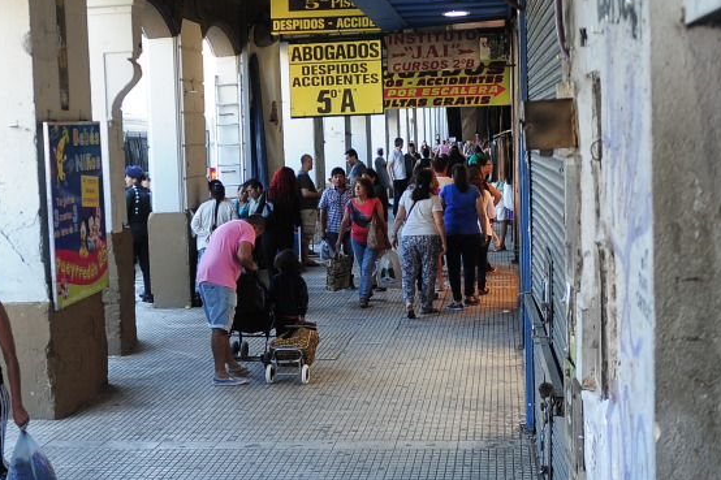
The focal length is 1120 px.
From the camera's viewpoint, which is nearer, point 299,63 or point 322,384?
point 322,384

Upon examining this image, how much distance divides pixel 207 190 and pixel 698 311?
516 inches

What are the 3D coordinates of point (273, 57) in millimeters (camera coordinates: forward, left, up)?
(18999, 1489, 3117)

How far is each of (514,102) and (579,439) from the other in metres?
7.70

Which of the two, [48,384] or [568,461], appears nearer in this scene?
[568,461]

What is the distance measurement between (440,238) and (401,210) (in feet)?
1.93

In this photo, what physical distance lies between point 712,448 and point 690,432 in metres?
0.06

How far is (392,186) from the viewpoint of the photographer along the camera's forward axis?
75.9 feet

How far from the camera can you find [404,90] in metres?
16.2

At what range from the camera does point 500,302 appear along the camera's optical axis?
47.5 ft

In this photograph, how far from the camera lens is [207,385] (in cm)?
1021

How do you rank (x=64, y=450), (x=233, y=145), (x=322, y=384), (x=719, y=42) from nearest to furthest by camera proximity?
(x=719, y=42)
(x=64, y=450)
(x=322, y=384)
(x=233, y=145)

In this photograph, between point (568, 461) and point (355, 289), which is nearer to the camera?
point (568, 461)

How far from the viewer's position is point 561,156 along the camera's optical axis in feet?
17.2

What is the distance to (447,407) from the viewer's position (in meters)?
9.13

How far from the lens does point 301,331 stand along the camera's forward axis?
10608 millimetres

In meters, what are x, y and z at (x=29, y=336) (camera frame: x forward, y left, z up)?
(8.85, 2.67, -0.78)

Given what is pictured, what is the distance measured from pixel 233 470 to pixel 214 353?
2823 millimetres

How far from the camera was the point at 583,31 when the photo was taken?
417cm

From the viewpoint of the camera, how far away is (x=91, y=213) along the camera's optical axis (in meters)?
9.57

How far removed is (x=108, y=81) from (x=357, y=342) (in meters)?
3.87

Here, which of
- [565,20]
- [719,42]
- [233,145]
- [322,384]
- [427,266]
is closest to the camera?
[719,42]

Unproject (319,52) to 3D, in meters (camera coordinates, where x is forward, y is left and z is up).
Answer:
(14.91, 0.56, 2.51)
